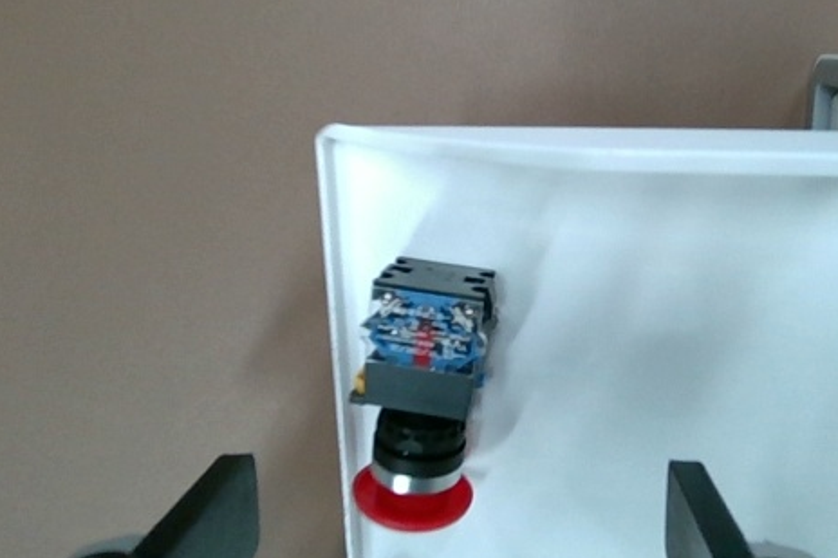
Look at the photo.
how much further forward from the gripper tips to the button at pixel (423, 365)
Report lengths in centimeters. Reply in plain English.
Looking down the gripper's axis, the fingertips are behind the button at pixel (423, 365) by 4.0 centimeters.
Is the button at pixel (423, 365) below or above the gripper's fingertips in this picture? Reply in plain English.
In the picture, the button at pixel (423, 365) is above the gripper's fingertips.
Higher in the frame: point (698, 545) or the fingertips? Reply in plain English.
In the frame, the fingertips appear higher than point (698, 545).
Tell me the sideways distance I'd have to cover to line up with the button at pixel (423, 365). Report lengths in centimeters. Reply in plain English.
Measured sideways from the fingers, the position of the button at pixel (423, 365) is 1.5 centimeters to the left.
